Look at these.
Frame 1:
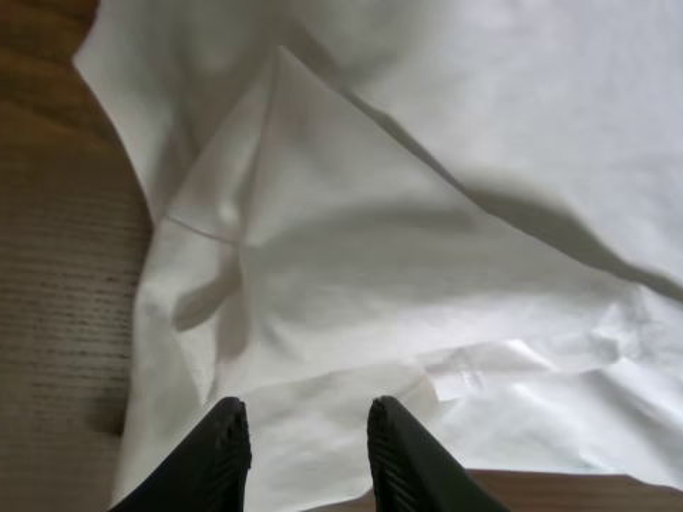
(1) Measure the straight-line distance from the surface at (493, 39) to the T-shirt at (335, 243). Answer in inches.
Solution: 3.9
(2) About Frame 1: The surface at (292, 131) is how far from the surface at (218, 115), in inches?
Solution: 1.0
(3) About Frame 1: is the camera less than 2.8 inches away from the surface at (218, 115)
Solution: no
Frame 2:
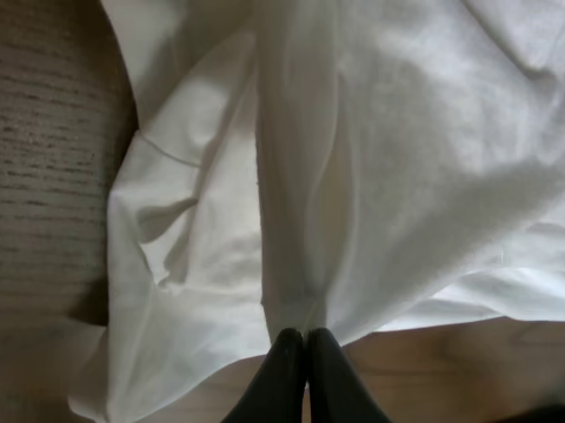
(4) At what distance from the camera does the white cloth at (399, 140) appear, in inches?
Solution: 6.9
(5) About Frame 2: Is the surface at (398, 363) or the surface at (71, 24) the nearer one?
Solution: surface at (71, 24)
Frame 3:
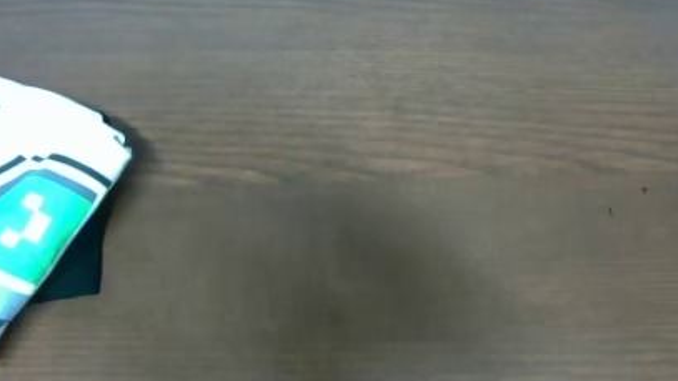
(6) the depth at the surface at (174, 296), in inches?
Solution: 14.9
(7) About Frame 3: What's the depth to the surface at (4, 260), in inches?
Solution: 13.1
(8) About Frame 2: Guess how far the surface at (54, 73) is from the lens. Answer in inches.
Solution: 4.8
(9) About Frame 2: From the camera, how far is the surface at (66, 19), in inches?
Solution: 4.6
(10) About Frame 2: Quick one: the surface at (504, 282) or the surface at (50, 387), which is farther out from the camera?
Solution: surface at (504, 282)
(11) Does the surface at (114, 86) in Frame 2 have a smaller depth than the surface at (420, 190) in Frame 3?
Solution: yes
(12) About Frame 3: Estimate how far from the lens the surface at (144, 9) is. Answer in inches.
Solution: 21.0
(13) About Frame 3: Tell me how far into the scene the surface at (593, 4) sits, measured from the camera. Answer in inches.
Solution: 20.6
